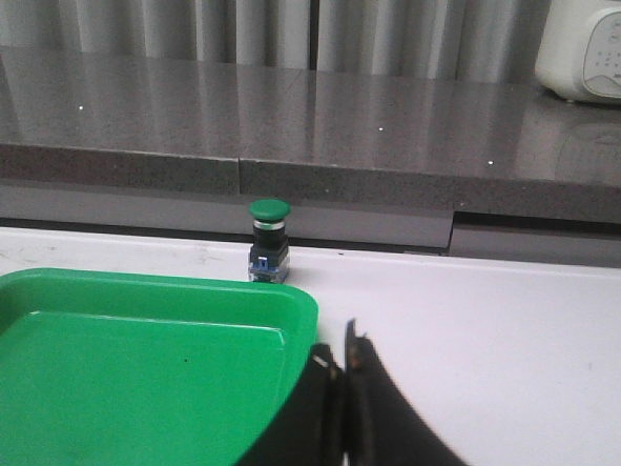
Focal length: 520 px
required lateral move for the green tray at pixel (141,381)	left
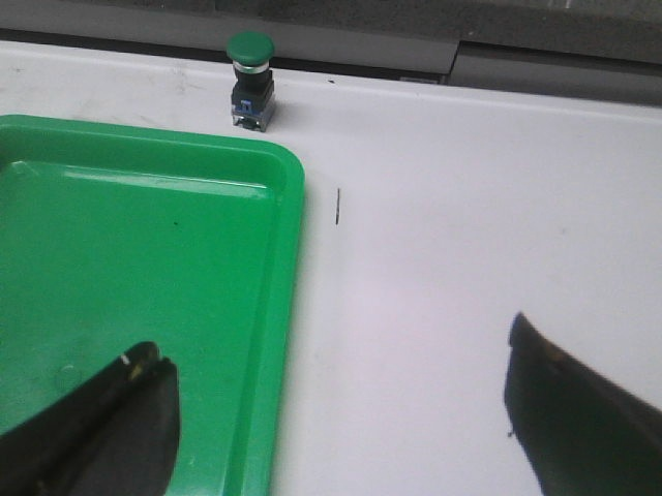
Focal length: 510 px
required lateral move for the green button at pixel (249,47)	left
